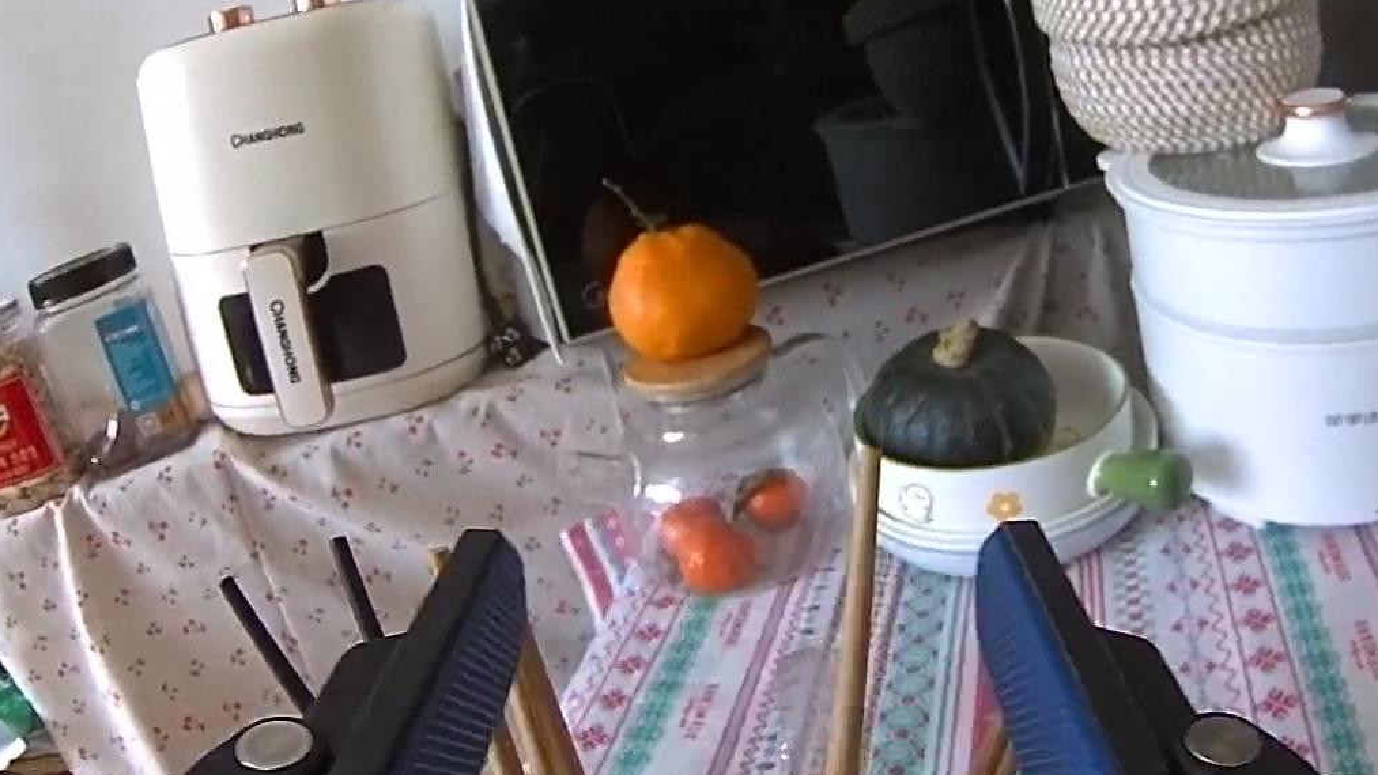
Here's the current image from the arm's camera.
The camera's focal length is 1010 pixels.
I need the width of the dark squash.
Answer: In reality, the dark squash is 102 millimetres wide.
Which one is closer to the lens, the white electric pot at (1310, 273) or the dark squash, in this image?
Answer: Between the dark squash and the white electric pot at (1310, 273), the nearer to the camera turns out to be the white electric pot.
